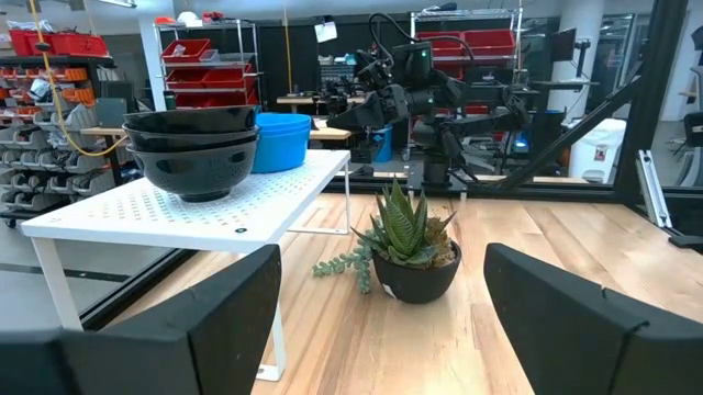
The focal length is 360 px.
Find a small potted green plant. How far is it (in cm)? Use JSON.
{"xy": [413, 252], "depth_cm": 37.9}
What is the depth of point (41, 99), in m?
2.394
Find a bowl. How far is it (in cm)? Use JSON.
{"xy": [196, 175], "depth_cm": 30.5}
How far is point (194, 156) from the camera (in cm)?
29.2
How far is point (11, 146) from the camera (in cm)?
258.9
